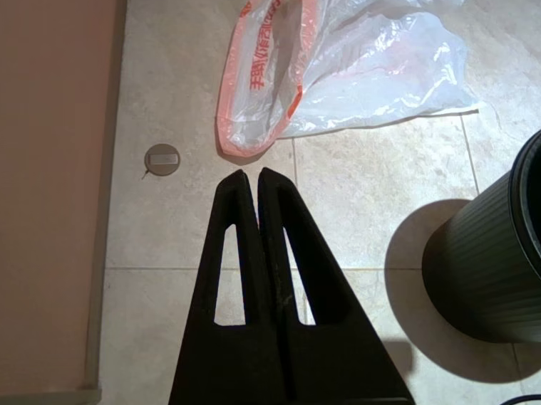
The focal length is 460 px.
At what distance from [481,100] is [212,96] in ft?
1.639

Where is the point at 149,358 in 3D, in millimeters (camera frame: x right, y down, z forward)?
(-170, 218, 628)

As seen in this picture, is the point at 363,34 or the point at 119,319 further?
the point at 363,34

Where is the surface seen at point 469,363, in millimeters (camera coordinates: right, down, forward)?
(292, 240, 724)

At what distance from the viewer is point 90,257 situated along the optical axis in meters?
0.588

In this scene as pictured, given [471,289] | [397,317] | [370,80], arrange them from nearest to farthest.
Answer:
[471,289] → [397,317] → [370,80]

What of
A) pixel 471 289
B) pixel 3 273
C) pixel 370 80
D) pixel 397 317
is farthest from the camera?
pixel 370 80

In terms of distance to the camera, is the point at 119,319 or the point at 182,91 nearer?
the point at 119,319

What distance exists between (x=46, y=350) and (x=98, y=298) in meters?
0.182

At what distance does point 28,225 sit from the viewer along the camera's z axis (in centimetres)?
40.4

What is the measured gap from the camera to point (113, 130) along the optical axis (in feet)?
2.466

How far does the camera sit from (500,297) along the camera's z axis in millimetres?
571

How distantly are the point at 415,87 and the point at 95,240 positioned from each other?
61.2cm

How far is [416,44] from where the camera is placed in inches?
34.50

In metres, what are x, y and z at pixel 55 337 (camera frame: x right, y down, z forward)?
(-0.228, 0.143, 0.464)

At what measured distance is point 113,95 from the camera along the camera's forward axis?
758mm

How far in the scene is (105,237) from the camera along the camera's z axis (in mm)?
676

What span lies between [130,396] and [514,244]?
0.498 metres

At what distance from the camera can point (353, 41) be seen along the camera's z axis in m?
0.863

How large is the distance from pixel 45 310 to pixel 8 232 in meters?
0.112

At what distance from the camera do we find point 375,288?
2.432 ft

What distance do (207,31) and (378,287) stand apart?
56.3cm

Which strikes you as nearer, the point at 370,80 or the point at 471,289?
the point at 471,289
